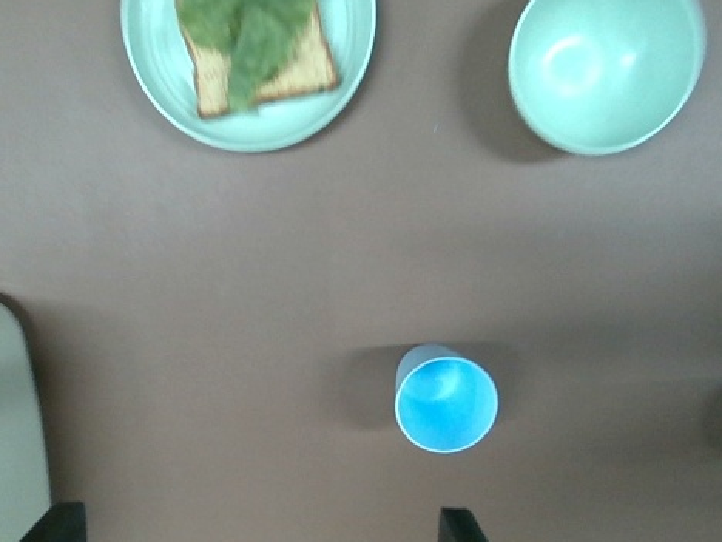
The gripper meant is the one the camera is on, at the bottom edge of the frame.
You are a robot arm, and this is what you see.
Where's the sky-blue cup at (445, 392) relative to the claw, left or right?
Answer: The sky-blue cup at (445, 392) lies to the gripper's right.
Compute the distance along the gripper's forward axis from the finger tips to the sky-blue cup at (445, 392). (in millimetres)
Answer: In the pointing direction, the distance still to close between the jaws and the sky-blue cup at (445, 392) is 365 millimetres.
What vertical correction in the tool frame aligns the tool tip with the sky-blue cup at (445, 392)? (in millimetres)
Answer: The TCP, moving up or down in the gripper's own frame to center on the sky-blue cup at (445, 392), needs to go 40 millimetres down.
